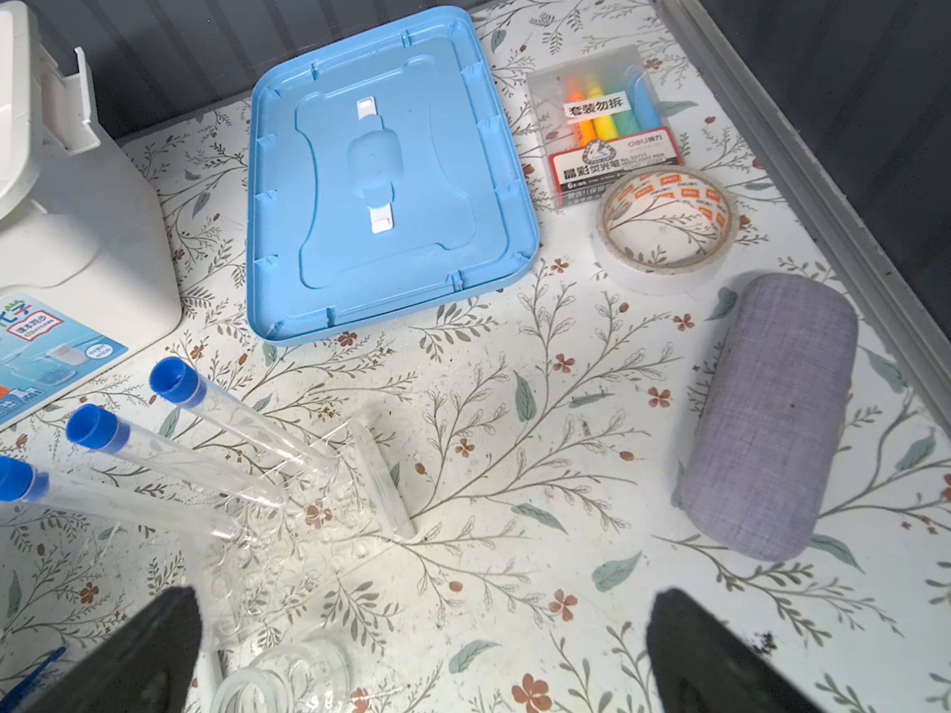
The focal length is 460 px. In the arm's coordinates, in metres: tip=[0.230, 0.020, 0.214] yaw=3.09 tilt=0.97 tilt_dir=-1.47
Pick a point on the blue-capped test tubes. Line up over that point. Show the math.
Blue-capped test tubes: pixel (94, 428)
Going straight down, the gripper lands at: (498, 610)
Gap right in the image: about -0.143 m
Gap up in the image: about 0.063 m
Image right, in the arm's axes = (cos(yaw), sin(yaw)) = (cos(3.09), sin(3.09)) = (-0.999, 0.052)
Image up, in the arm's axes = (-sin(yaw), cos(yaw)) = (-0.052, -0.999)
Move = gap right * image right + gap up * image up = -0.143 * (-0.999, 0.052) + 0.063 * (-0.052, -0.999) = (0.140, -0.070) m
New position = tip + move = (0.230, 0.020) + (0.140, -0.070) = (0.370, -0.050) m
Length of the move = sqrt(0.140^2 + (-0.070)^2) = 0.157 m
Lined up before moving (within 0.02 m)? 0.157 >= 0.02, so no
